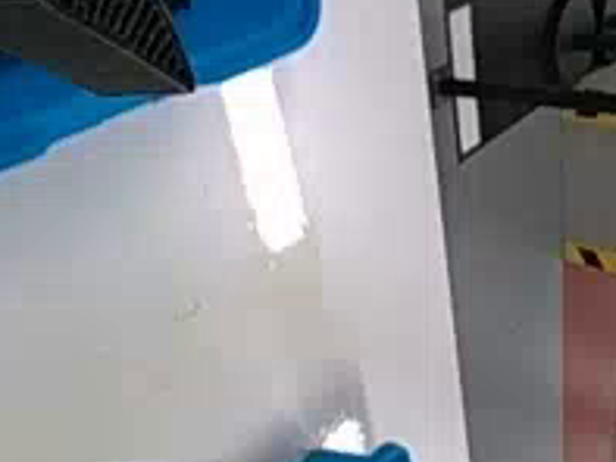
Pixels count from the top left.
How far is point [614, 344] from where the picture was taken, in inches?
138.7 inches
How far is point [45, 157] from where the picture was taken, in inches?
14.4 inches
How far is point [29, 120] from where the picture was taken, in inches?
11.2 inches
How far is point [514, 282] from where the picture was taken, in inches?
96.2 inches
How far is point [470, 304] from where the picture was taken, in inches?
87.9 inches
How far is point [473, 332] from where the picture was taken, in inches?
90.0 inches
